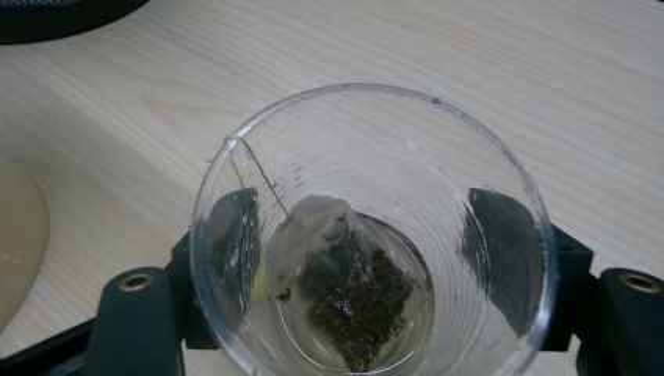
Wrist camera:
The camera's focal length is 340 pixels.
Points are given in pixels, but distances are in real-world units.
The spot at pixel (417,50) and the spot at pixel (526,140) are 4 in apart.
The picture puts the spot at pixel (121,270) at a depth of 6 in.
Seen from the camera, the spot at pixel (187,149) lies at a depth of 7 in.
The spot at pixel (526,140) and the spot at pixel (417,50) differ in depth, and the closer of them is the spot at pixel (526,140).
